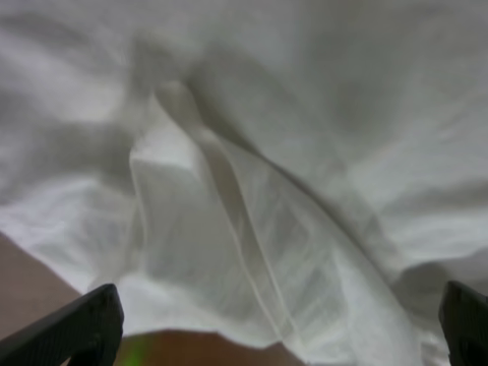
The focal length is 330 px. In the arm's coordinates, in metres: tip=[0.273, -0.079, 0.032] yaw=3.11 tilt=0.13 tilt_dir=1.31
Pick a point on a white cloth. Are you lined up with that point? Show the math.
White cloth: pixel (277, 161)
Spot straight below the gripper: (284, 225)
Error right in the image ≈ -0.004 m
Error up in the image ≈ 0.023 m
Image right, in the arm's axes = (cos(yaw), sin(yaw)) = (cos(3.11), sin(3.11)) = (-1.000, 0.032)
Image up, in the arm's axes = (-sin(yaw), cos(yaw)) = (-0.032, -1.000)
Move = error right × image right + error up × image up = -0.004 × (-1.000, 0.032) + 0.023 × (-0.032, -1.000) = (0.003, -0.023) m
Target = tip + move = (0.273, -0.079) + (0.003, -0.023) = (0.276, -0.102) m
Length of the move = √(0.003² + (-0.023)²) = 0.023 m
Lined up (within 0.02 m)? 0.023 ≥ 0.02, so no
